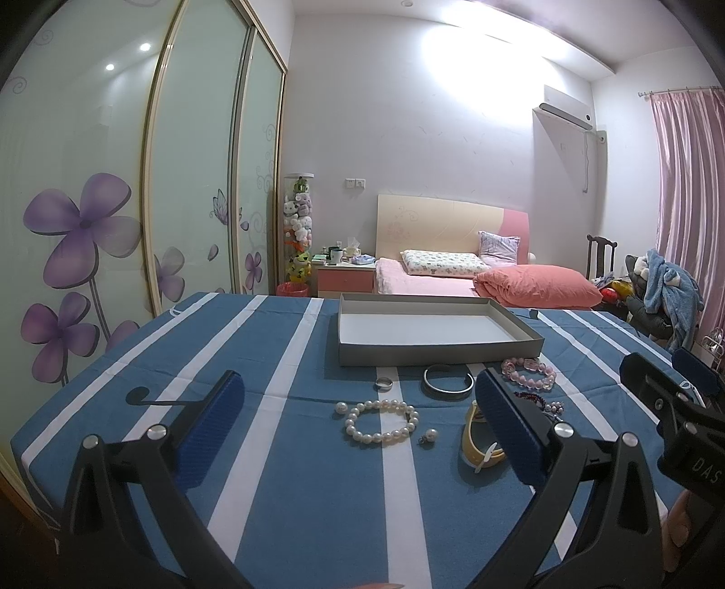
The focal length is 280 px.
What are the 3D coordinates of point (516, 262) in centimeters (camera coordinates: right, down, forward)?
(141.5, -30.7, 225.1)

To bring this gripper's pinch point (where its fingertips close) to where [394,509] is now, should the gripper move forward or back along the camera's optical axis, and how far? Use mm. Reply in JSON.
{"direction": "forward", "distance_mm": 35}

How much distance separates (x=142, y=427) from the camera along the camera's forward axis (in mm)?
198

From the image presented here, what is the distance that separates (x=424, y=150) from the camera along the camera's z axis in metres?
2.17

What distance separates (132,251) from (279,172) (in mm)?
1809

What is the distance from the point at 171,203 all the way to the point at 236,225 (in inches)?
23.85

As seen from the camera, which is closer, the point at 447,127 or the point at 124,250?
the point at 124,250

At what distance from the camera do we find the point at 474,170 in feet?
7.25

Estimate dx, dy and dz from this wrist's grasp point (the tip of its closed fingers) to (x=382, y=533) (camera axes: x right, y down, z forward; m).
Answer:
(0.015, 0.136, 0.015)

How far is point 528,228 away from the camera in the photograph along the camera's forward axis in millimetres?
2272

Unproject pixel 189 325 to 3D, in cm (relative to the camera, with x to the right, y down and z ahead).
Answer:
(-31.5, 5.5, 43.7)

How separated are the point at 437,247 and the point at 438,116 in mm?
1224

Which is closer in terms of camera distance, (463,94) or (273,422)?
(273,422)

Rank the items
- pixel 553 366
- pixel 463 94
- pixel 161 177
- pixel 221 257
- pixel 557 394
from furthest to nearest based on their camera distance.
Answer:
pixel 463 94 → pixel 221 257 → pixel 161 177 → pixel 553 366 → pixel 557 394

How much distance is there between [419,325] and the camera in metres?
0.50

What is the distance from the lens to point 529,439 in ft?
0.21

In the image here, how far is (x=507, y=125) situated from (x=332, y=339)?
2.78m

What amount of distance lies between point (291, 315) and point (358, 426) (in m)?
0.30

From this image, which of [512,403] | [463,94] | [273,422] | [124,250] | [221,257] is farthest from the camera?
[463,94]

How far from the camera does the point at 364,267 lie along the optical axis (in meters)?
2.13

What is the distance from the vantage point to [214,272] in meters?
1.36

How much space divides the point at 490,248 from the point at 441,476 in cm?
234.9

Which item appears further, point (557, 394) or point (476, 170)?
point (476, 170)

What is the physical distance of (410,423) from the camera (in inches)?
10.01

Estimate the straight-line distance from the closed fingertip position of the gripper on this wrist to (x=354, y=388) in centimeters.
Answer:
20.1

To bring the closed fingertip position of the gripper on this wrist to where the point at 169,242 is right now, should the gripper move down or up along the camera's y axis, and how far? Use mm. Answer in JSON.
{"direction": "up", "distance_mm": 252}

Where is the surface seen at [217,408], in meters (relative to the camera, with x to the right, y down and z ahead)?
(-0.050, 0.039, 0.081)
